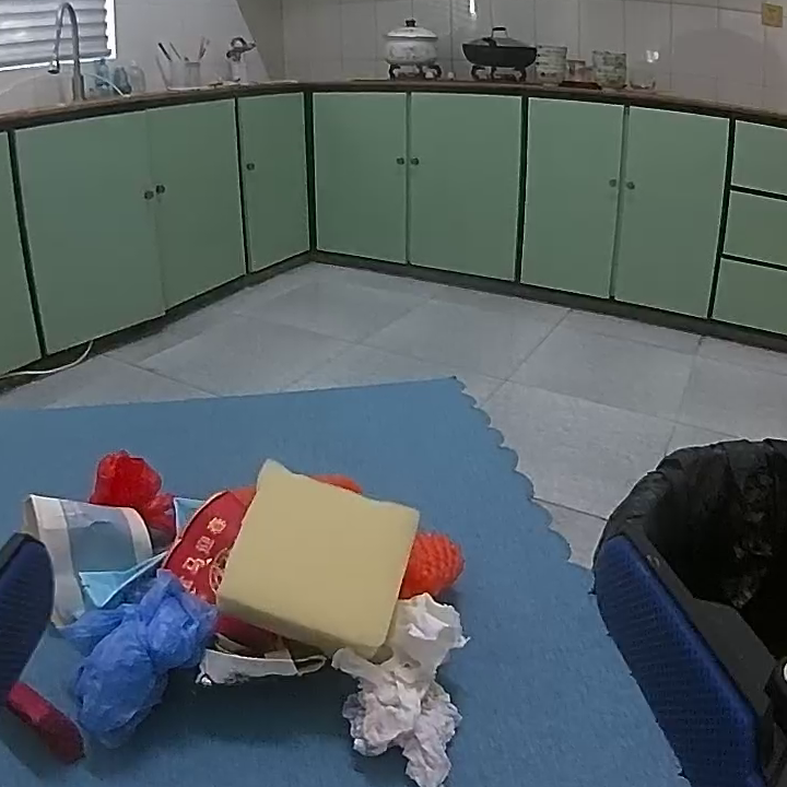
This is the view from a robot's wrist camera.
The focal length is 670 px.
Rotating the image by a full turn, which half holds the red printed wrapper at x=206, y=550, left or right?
left
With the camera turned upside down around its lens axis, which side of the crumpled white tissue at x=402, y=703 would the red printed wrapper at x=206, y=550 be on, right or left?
right
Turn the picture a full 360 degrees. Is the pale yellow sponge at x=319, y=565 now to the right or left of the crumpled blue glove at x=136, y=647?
right
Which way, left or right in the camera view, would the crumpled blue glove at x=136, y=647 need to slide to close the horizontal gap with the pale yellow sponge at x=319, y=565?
right
